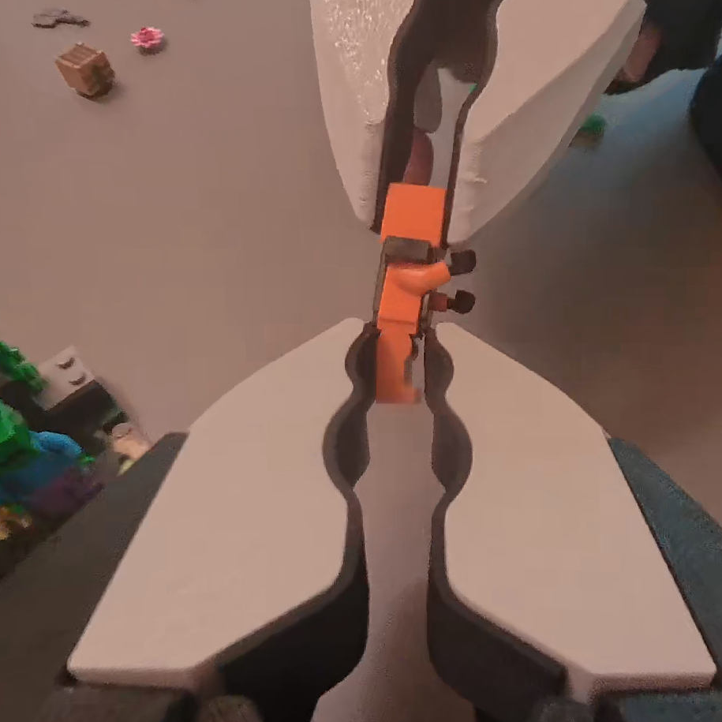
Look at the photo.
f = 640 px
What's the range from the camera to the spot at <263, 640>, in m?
Measured from the camera, the spot at <263, 640> is 0.066 metres away.
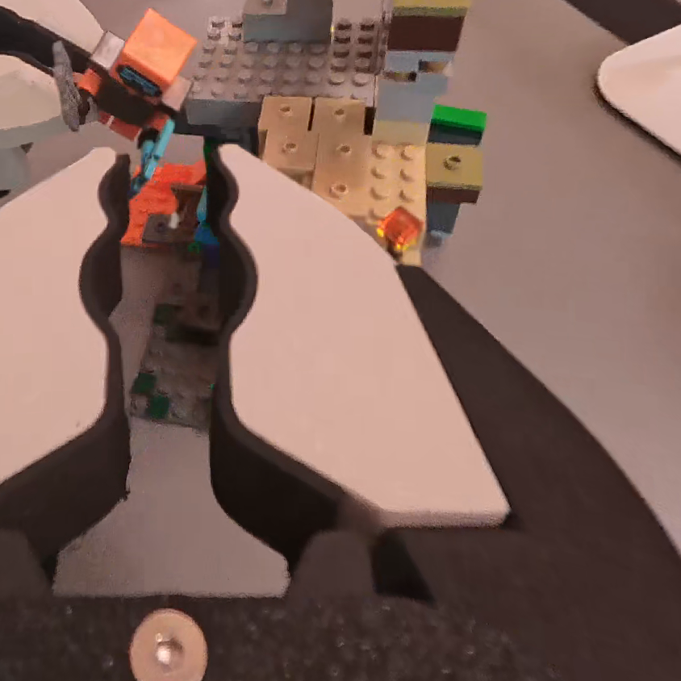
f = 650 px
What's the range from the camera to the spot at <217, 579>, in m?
Measured from the camera, the spot at <217, 579> is 0.237 metres away.
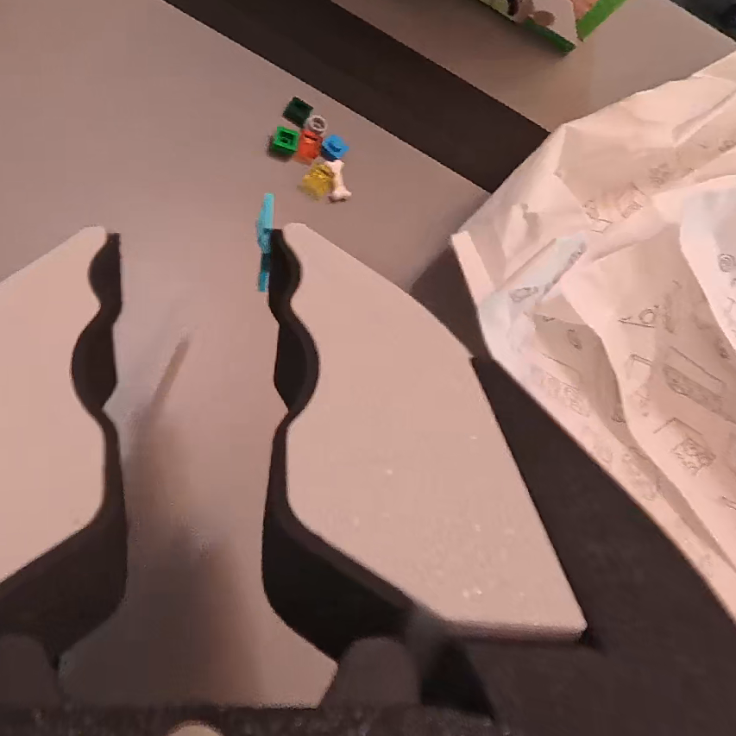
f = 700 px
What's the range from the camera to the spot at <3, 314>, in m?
Measured from the camera, the spot at <3, 314> is 0.091 metres away.
